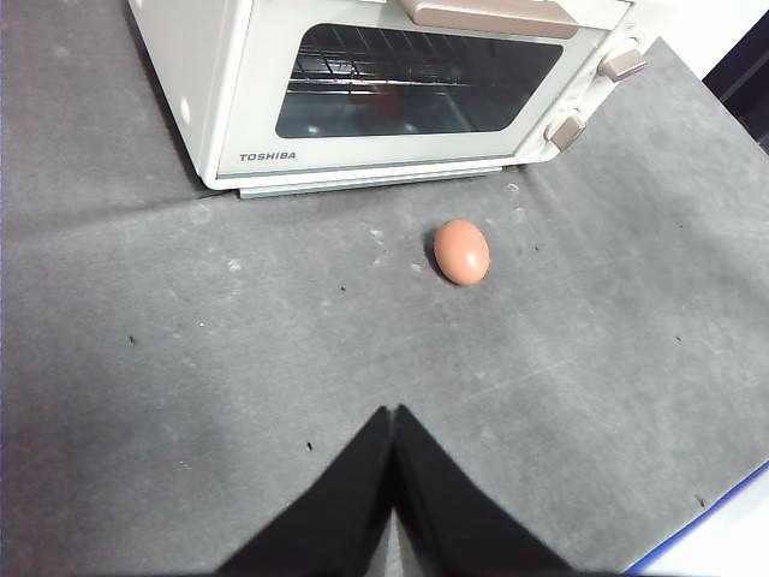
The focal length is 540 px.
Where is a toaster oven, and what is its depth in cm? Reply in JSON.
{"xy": [294, 95], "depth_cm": 35.2}
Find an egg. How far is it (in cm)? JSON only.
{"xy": [460, 247], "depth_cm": 45.2}
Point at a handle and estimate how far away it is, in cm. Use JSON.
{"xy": [526, 21], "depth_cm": 33.5}
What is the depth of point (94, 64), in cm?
44.2
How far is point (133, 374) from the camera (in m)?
0.321
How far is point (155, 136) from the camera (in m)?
0.425
